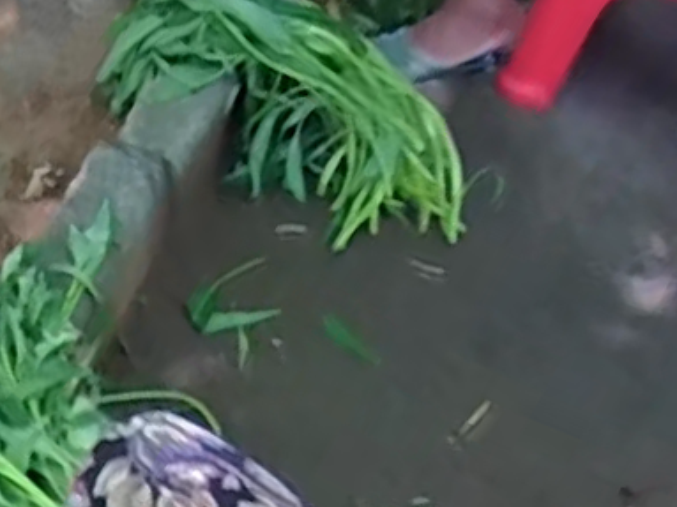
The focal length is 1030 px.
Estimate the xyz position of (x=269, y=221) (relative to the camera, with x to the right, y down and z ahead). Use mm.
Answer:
(-79, -36, 1178)

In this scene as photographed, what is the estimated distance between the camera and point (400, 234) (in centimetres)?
121.0

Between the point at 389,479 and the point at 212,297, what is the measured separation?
26.8 centimetres

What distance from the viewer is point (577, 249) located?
1247 millimetres

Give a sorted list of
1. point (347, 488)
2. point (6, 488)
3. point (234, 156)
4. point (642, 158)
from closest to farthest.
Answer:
point (6, 488)
point (347, 488)
point (234, 156)
point (642, 158)

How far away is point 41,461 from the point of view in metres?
0.72

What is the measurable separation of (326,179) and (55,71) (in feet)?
1.22

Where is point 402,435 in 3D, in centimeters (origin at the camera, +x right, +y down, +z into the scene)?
(6.1, 17.9, 103.2)

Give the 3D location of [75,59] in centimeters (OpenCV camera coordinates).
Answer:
(-33.5, -24.8, 128.3)

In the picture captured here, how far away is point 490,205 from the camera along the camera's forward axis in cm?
124.3

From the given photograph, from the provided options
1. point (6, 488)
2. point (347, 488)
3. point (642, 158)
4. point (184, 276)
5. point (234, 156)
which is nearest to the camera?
point (6, 488)

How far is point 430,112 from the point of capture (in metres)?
1.23

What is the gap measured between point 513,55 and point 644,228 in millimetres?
297

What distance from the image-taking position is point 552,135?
138.5cm

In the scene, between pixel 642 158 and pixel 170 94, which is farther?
pixel 642 158

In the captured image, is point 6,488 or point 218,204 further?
point 218,204

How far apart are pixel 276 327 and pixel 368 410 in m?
0.13

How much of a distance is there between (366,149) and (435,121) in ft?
0.30

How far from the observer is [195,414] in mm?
1010

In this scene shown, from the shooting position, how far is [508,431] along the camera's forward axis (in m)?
1.05

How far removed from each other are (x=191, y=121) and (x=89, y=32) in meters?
0.31

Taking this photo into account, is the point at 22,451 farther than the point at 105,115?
No

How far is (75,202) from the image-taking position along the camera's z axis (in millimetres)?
982
